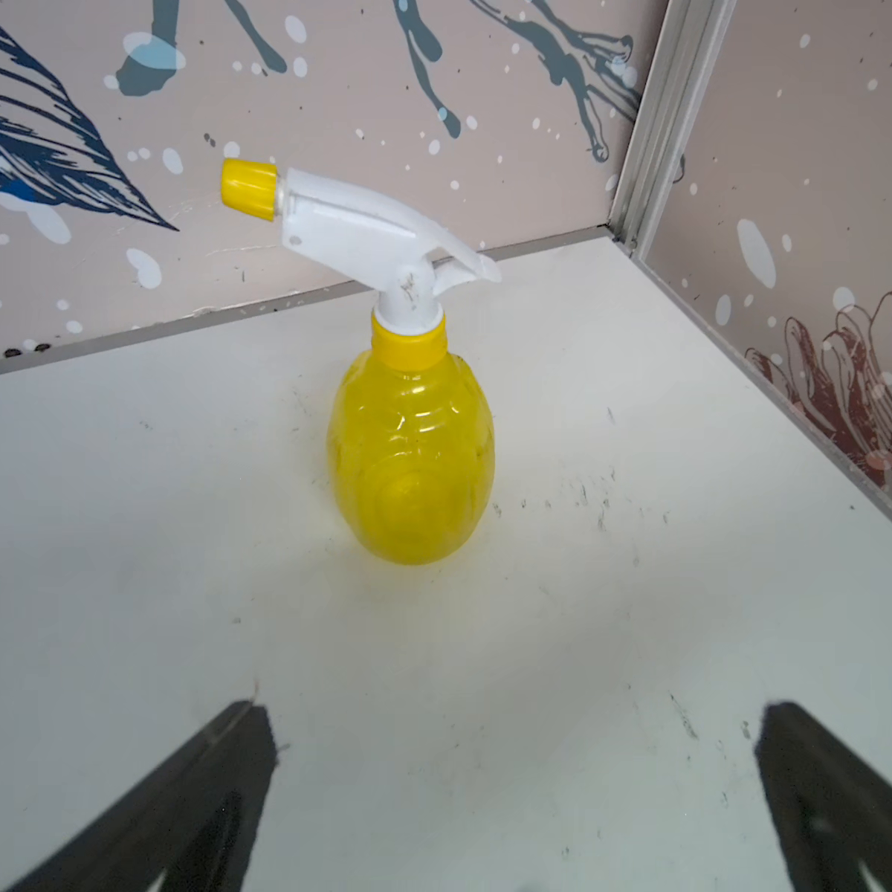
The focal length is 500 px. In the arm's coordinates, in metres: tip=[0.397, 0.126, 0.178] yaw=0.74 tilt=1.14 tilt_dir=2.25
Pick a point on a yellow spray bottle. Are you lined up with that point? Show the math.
Yellow spray bottle: at (412, 422)
Where the gripper would land, going straight down: (467, 809)
Gap right in the picture ~ -0.038 m
Gap up in the picture ~ 0.120 m
Picture right, in the arm's axes = (cos(yaw), sin(yaw)) = (cos(0.74), sin(0.74)) = (0.738, 0.674)
Picture up, in the arm's axes = (-sin(yaw), cos(yaw)) = (-0.674, 0.738)
Move = gap right * picture right + gap up * picture up = -0.038 * (0.738, 0.674) + 0.120 * (-0.674, 0.738) = (-0.109, 0.063) m
Target = tip + move = (0.397, 0.126) + (-0.109, 0.063) = (0.288, 0.189) m
Length of the move = sqrt((-0.109)**2 + 0.063**2) = 0.126 m
Lined up (within 0.02 m)? 0.126 >= 0.02, so no
